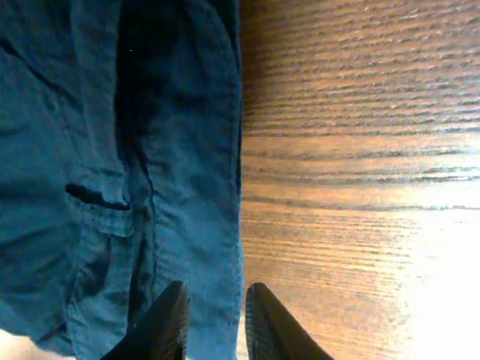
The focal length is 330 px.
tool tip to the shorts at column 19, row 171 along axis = 7 centimetres
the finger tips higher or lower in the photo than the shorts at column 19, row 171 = lower
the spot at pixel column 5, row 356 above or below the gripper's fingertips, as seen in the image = below
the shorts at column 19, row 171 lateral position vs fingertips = left: 10 centimetres
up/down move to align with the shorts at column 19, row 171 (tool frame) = up: 1 centimetre
